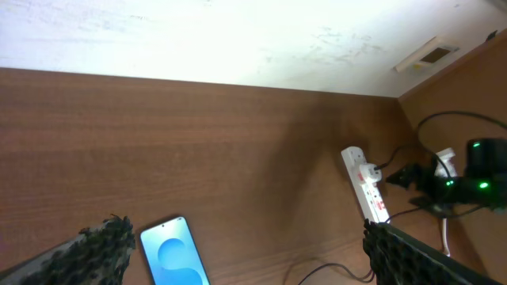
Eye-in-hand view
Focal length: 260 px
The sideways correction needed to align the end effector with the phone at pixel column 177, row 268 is 11.7 cm left.
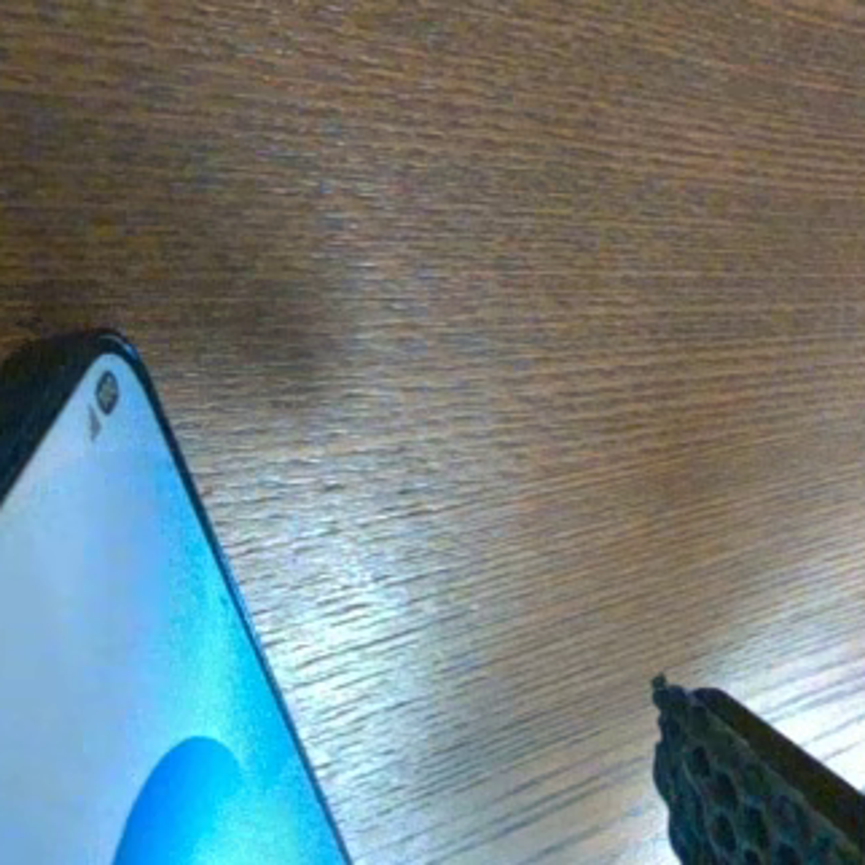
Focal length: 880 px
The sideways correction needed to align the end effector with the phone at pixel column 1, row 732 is 2.6 cm left.
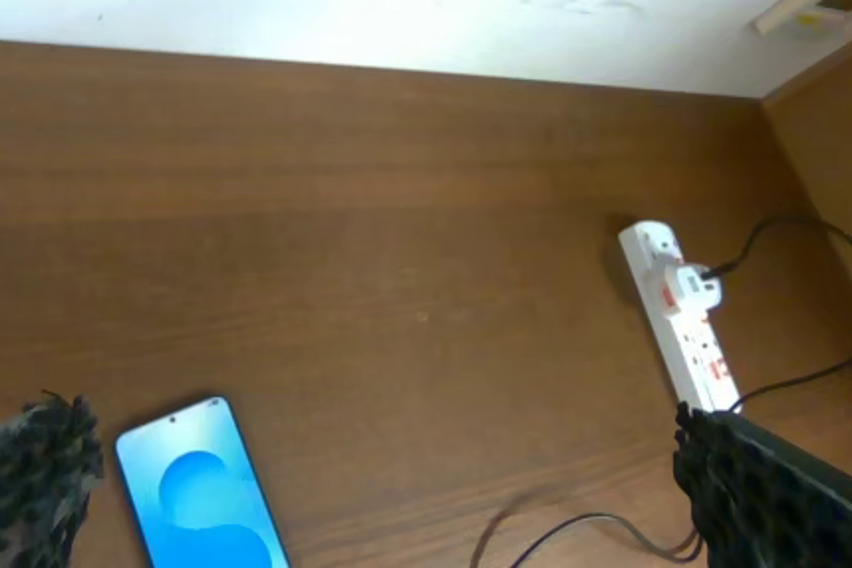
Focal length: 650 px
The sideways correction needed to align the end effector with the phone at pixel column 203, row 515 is 12.1 cm left.
